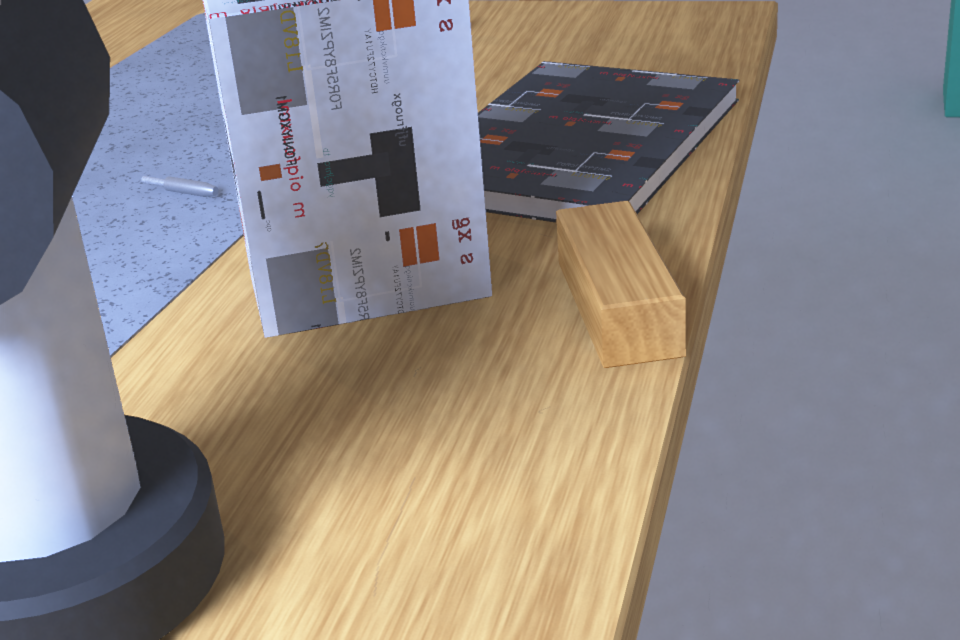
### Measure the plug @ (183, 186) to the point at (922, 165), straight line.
approximately 2124 mm

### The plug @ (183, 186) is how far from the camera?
approximately 758 mm

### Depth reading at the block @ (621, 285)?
approximately 575 mm

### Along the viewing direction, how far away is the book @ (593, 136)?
approximately 761 mm

